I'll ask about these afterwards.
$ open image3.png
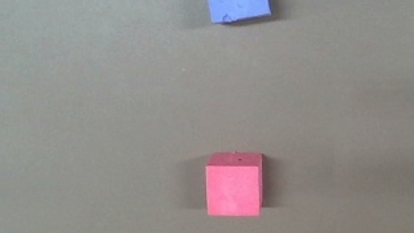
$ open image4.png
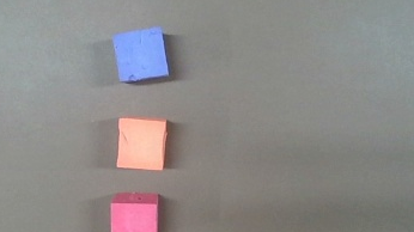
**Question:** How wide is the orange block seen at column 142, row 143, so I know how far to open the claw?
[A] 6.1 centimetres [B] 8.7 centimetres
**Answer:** [A] 6.1 centimetres

